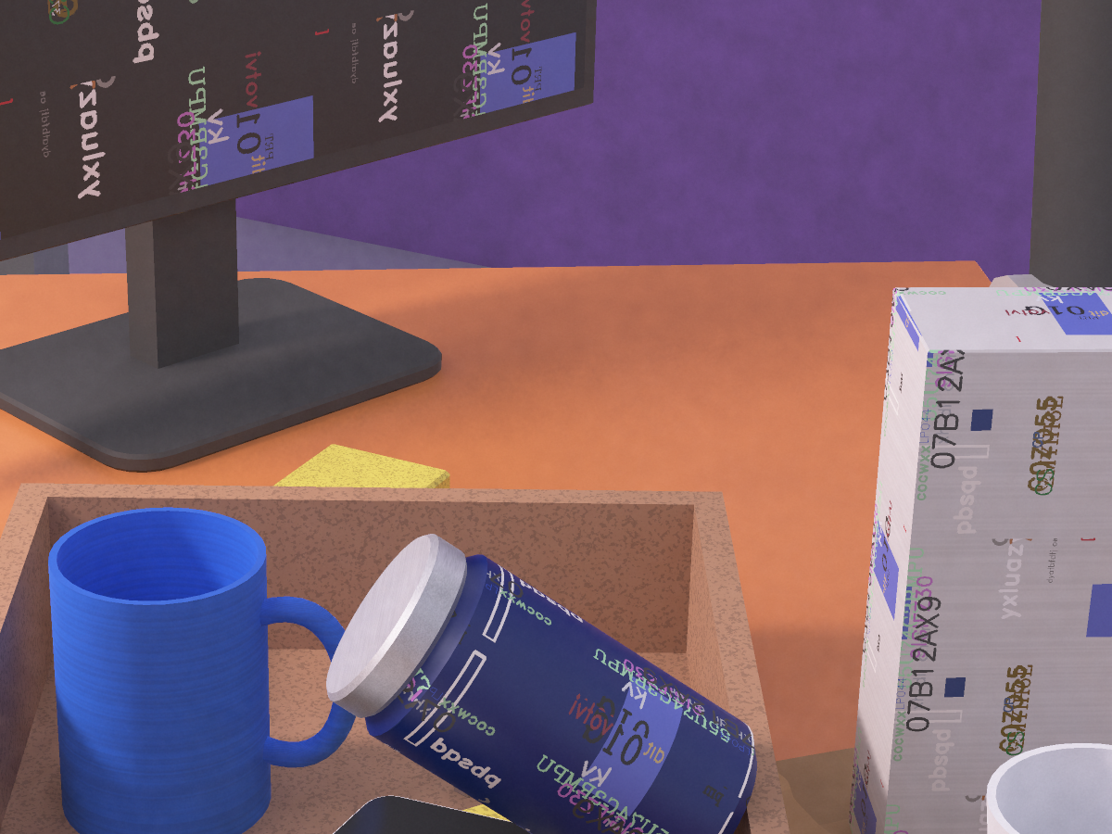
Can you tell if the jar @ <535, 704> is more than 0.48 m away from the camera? yes
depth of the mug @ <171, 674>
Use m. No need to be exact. approx. 1.0 m
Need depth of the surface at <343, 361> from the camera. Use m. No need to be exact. approx. 1.4 m
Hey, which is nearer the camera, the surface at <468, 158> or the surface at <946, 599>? the surface at <946, 599>
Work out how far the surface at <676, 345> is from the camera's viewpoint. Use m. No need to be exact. approx. 1.5 m
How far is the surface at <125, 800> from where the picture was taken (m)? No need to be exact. approx. 1.0 m
